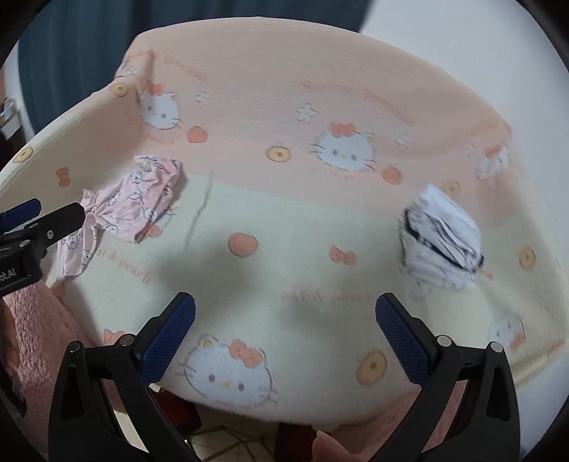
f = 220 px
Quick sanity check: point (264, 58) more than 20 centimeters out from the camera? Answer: Yes
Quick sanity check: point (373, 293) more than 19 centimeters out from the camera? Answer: Yes
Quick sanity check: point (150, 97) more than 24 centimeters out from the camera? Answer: Yes
